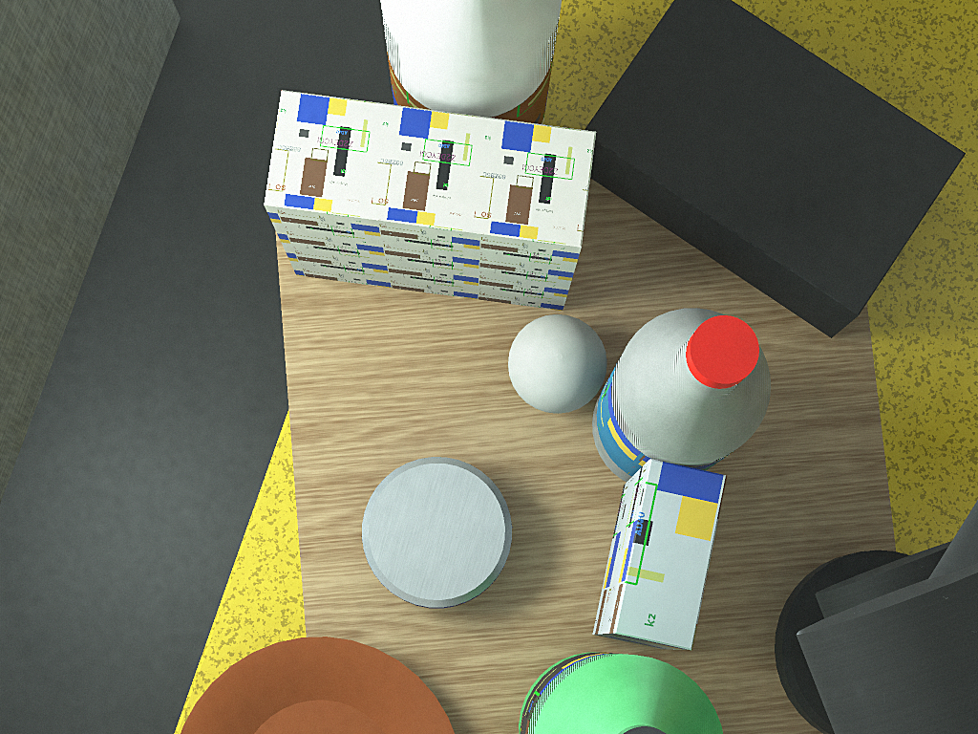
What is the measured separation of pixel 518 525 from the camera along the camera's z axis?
3.722ft

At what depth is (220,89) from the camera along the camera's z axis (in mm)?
1908

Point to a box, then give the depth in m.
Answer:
(660, 556), 0.967 m

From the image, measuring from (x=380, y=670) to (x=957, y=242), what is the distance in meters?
0.423

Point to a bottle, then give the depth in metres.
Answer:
(682, 393), 0.907 metres

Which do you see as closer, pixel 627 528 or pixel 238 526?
pixel 627 528

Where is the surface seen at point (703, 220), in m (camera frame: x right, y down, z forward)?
(0.120, -0.082, 1.092)

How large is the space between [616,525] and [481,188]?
0.818 ft

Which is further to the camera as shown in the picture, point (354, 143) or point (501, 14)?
point (354, 143)

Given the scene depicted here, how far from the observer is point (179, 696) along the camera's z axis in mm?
1826

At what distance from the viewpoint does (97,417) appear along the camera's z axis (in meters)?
1.862

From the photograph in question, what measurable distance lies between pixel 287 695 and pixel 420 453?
15.8cm

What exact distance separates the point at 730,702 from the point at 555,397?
0.671 ft

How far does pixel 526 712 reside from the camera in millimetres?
1033

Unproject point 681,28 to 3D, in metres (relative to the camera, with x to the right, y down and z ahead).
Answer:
(0.108, -0.190, 1.093)

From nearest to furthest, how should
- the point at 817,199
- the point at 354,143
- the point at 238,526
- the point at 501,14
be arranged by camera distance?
1. the point at 501,14
2. the point at 354,143
3. the point at 817,199
4. the point at 238,526

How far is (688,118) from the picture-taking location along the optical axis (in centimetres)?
108.6

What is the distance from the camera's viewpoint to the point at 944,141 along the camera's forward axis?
1086 mm

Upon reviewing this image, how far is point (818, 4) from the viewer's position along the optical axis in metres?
1.181
